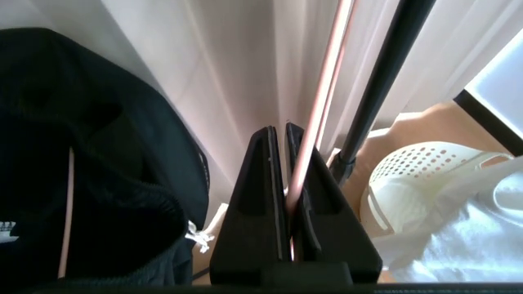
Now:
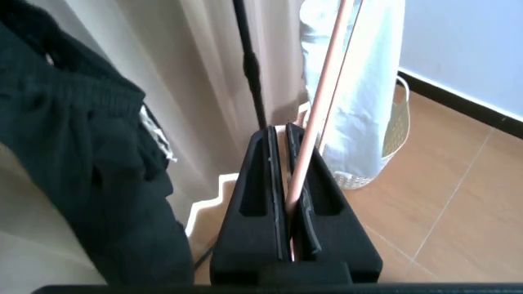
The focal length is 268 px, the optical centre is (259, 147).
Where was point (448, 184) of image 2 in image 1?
out of view
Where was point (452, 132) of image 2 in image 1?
out of view
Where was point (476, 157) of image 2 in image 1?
out of view
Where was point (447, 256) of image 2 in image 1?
out of view
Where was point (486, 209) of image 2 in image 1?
out of view
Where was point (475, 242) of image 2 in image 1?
out of view
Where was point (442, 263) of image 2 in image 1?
out of view
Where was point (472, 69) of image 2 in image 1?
out of view
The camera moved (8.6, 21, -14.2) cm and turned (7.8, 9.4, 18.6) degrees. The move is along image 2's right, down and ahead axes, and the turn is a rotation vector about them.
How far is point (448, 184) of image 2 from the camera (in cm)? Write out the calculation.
Match in image 1: out of view, so can't triangulate
Depth by eye ≈ 120.2 cm
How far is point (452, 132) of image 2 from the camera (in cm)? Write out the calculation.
Match in image 1: out of view, so can't triangulate
Depth by eye ≈ 135.3 cm
